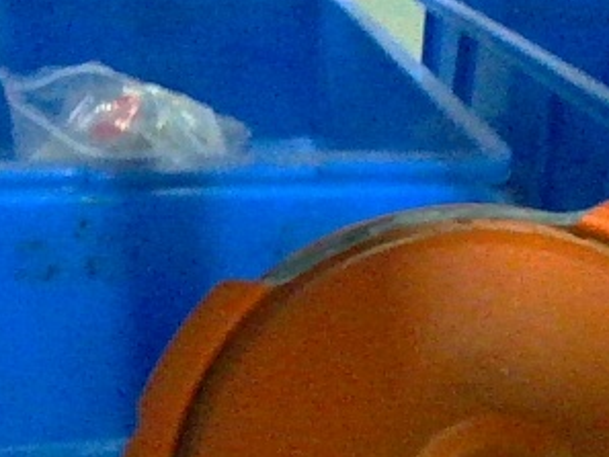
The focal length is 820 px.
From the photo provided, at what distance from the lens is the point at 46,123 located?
0.654 m

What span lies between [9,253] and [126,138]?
253 mm

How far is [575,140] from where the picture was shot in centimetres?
61.2

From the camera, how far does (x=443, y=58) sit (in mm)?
871

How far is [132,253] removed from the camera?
16.59 inches

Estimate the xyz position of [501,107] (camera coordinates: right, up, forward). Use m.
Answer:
(0.175, 0.106, 0.743)

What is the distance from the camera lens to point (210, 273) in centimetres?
43.4

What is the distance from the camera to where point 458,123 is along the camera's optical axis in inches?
20.64

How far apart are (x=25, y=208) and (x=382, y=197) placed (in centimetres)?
18.1

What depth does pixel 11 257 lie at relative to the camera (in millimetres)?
409

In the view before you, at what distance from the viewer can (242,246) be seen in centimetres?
43.3

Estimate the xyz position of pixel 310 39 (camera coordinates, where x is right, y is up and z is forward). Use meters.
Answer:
(0.007, 0.200, 0.896)

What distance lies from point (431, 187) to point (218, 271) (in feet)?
0.406

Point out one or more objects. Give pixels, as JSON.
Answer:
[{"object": "clear bag", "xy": [111, 115]}]

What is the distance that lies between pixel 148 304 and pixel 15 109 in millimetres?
310
